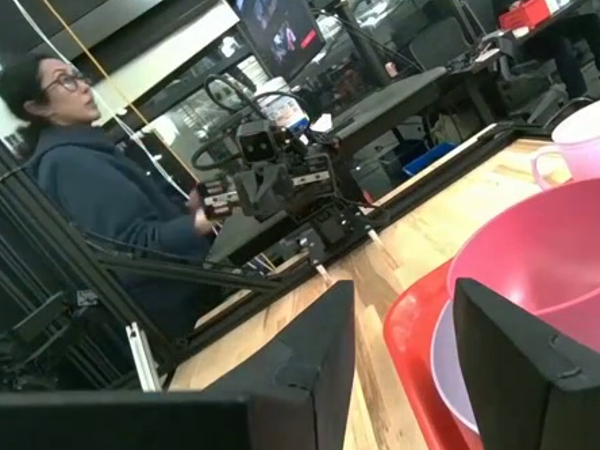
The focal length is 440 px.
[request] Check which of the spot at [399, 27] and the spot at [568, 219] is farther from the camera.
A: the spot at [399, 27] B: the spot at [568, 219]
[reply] A
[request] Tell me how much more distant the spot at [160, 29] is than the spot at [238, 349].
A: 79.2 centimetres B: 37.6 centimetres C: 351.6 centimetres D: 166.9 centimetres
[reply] C
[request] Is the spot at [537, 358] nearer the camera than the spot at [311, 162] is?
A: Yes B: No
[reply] A
